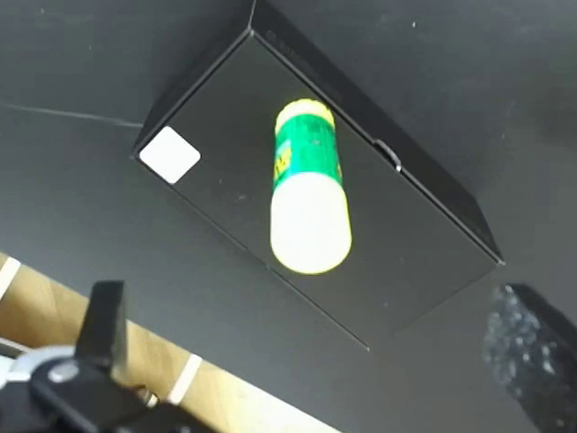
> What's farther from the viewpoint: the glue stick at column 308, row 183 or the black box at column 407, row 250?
the black box
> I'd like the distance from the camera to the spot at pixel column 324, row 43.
417 mm
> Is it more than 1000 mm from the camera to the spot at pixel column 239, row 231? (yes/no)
no
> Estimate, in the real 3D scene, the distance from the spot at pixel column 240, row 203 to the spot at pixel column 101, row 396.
285 mm
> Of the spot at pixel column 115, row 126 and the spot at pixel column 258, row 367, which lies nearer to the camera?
the spot at pixel column 115, row 126
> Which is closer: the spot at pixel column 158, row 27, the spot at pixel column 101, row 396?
the spot at pixel column 101, row 396
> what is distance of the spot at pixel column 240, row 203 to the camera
387 mm
